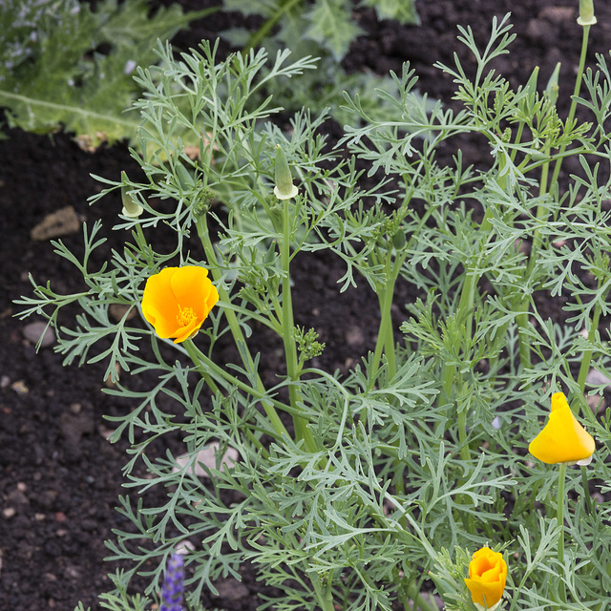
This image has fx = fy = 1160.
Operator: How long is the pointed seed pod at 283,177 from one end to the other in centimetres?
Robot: 3.0 cm
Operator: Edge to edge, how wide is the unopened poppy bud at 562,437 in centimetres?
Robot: 3.5 cm
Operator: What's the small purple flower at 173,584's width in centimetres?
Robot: 1.3 cm
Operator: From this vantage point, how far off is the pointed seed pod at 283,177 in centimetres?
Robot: 63.1 cm
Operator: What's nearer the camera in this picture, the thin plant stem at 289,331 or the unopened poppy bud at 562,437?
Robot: the unopened poppy bud
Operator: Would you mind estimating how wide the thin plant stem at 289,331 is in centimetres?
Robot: 0.5 cm
